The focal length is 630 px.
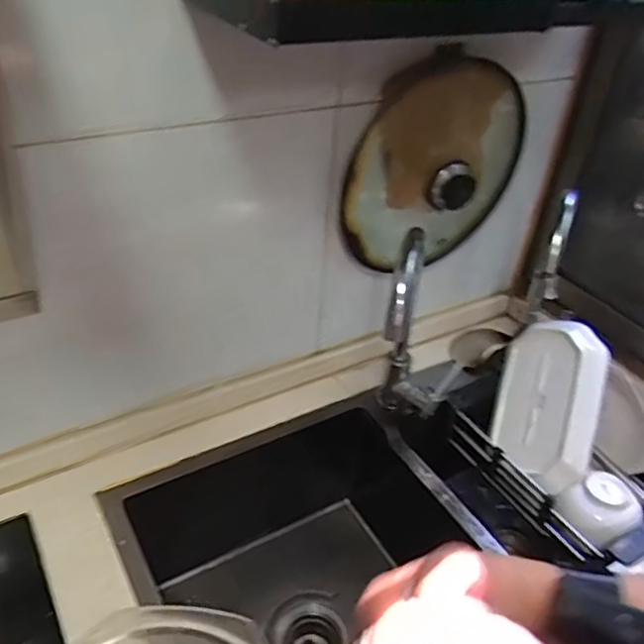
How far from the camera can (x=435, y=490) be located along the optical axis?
0.860m

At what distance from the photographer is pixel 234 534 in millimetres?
1131

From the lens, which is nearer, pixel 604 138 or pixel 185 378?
pixel 185 378

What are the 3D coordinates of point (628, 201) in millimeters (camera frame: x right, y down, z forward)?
(524, -206, 1068)

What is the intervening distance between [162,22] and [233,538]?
85.7cm

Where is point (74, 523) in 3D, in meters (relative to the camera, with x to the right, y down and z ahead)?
(-0.301, 0.245, 0.761)

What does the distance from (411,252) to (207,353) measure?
36.1 centimetres

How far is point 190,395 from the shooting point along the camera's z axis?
928mm

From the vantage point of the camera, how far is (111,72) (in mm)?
624

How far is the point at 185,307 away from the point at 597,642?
0.656 meters

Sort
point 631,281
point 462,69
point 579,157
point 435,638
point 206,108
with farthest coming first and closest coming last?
point 631,281
point 579,157
point 462,69
point 206,108
point 435,638

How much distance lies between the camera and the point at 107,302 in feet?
2.558

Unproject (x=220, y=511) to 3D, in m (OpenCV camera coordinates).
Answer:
(-0.184, 0.345, 1.136)

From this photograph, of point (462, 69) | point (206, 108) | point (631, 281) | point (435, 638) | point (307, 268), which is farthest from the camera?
point (631, 281)

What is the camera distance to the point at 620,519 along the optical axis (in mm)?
833

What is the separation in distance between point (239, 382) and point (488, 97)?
1.779 feet

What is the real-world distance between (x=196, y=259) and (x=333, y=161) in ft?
0.728

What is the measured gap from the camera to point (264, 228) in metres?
0.865

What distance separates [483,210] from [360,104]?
33.9cm

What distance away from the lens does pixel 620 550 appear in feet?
2.601

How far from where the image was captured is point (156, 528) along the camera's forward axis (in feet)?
3.697

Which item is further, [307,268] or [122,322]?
[307,268]

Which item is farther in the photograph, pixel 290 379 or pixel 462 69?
pixel 290 379
